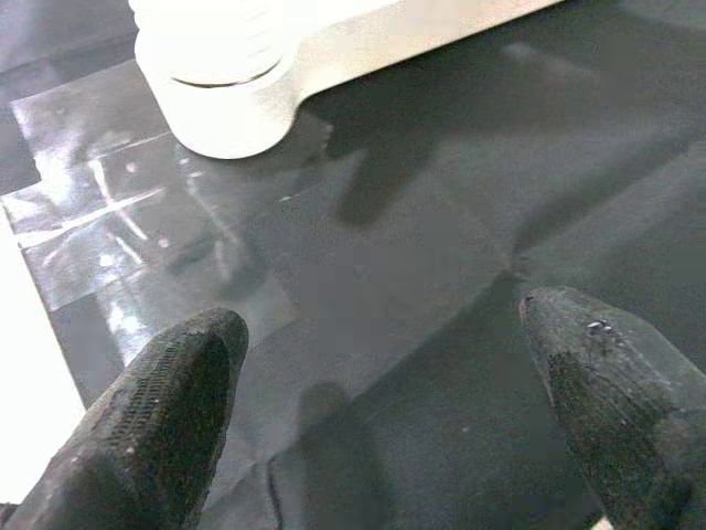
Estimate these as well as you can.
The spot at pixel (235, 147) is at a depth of 19.1 cm.
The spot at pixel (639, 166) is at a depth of 20.6 cm.
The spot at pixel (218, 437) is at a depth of 8.3 cm.
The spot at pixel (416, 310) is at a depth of 16.6 cm.
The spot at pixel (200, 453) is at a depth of 7.4 cm.
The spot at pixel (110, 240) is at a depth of 17.2 cm.
